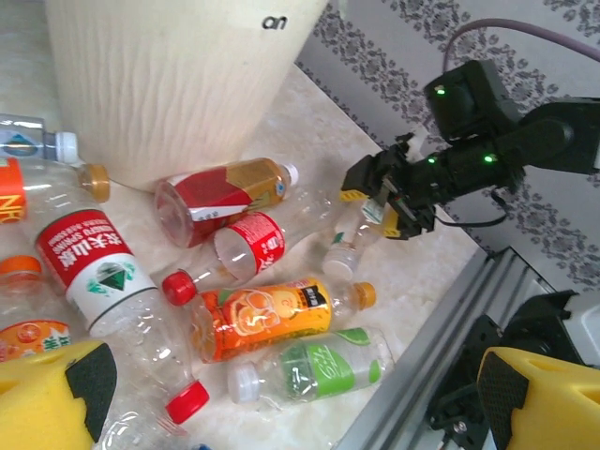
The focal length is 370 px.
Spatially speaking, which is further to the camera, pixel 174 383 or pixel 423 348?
pixel 423 348

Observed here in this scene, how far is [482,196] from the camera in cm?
69.0

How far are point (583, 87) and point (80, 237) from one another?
2.233ft

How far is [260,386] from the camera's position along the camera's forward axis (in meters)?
0.314

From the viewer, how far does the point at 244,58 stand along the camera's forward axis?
30.0 cm

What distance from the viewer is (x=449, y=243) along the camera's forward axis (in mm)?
620

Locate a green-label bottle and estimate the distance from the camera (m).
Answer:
[315, 367], 0.324 m

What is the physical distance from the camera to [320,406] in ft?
1.200

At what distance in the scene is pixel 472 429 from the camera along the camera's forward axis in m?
0.412

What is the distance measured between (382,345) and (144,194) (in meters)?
0.308

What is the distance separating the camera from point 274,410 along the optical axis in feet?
1.135

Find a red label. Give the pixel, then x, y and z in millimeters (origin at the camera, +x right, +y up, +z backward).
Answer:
[220, 192], at (-76, 37, -385)

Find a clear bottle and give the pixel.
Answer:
(352, 230)

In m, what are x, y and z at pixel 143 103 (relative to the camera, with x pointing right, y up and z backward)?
(-0.131, 0.109, -0.320)

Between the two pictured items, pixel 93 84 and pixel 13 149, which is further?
pixel 13 149

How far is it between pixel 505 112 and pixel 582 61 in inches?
12.56

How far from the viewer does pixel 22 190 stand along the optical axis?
31.1 centimetres

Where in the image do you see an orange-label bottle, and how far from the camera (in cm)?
(262,319), 32.9 cm

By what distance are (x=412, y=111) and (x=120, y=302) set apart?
63.2cm

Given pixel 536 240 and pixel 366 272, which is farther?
pixel 536 240

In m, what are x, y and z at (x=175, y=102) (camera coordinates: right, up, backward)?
(-0.103, 0.110, -0.321)
